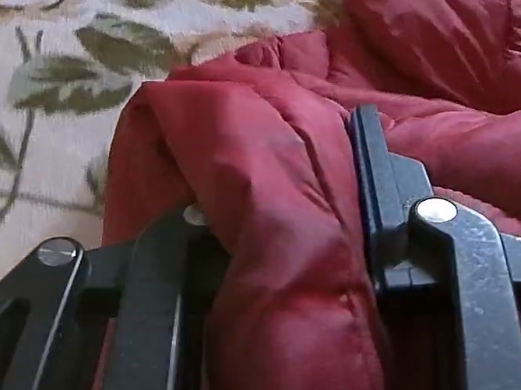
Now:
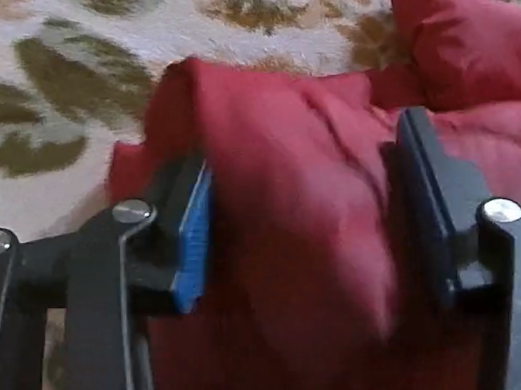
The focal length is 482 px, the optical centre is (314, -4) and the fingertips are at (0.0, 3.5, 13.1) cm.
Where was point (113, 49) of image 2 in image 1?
[144, 28]
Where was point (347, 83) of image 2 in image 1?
[310, 39]
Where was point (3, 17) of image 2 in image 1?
[64, 16]
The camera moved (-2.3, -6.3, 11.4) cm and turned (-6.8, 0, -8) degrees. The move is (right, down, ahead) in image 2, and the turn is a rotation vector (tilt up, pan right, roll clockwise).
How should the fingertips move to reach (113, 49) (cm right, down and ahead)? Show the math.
Match in image 1: (144, 28)
Lens distortion: significant, but it mostly cancels in the depth
Corrected for the turn = (144, 28) rotated by (6.8, 0, 8) degrees = (145, -53)
Shift in y = -53 − 49 = -102 px
Pixels from centre = -53 − (-4) = -49 px
Depth = (focal length × move down − pixels from centre × move ahead) ÷ shift = (482 × (-6.3) − (-49) × 11.4) ÷ (-102) = (-3036.6 − (-558.6)) ÷ (-102) = -2478 ÷ (-102) = 24.3 cm
Right of the camera ≈ -10.8 cm
Down from the camera ≈ 2.9 cm
From the fingertips = (right, down, depth) − fingertips = (-10.8, 2.9, 24.3) − (0.0, 3.5, 13.1) = (-10.8, -0.6, 11.2) cm
Would closing now pinch that exact spot? no
